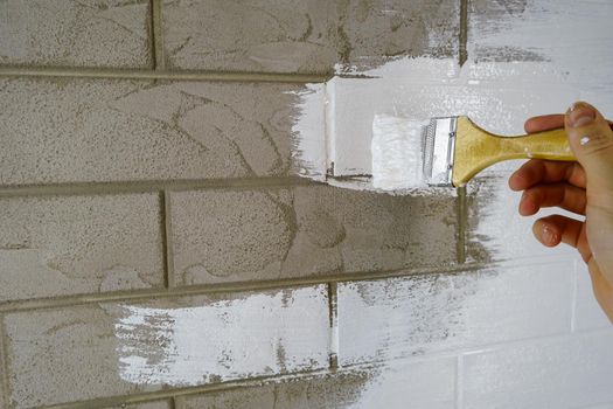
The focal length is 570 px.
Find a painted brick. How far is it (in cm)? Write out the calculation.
Position in the image: (306, 233)
Endpoints: (173, 237), (453, 228)
Size in pixels = sqrt((453 - 173)^2 + (237 - 228)^2) = 280 px
Actual size ≈ 22.3 cm
Distance = focal length * actual size / size in pixels = 570 * 22.3 / 280 = 45.4 cm
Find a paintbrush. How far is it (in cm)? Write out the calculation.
Position in the image: (451, 150)
Endpoints: (374, 154), (568, 145)
Size in pixels = sqrt((568 - 374)^2 + (154 - 145)^2) = 194 px
Actual size ≈ 14.0 cm
Distance = focal length * actual size / size in pixels = 570 * 14.0 / 194 = 41.1 cm
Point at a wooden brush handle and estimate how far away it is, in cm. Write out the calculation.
Position in the image: (501, 148)
Endpoints: (454, 153), (568, 143)
Size in pixels = sqrt((568 - 454)^2 + (153 - 143)^2) = 114 px
Actual size ≈ 7.8 cm
Distance = focal length * actual size / size in pixels = 570 * 7.8 / 114 = 39.0 cm
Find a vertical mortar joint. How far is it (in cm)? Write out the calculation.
Position in the image: (333, 325)
Endpoints: (333, 282), (334, 371)
Size in pixels = sqrt((334 - 333)^2 + (371 - 282)^2) = 89 px
Actual size ≈ 7.2 cm
Distance = focal length * actual size / size in pixels = 570 * 7.2 / 89 = 46.1 cm
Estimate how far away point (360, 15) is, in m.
0.446
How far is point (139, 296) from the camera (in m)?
0.429
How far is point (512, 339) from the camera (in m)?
0.499
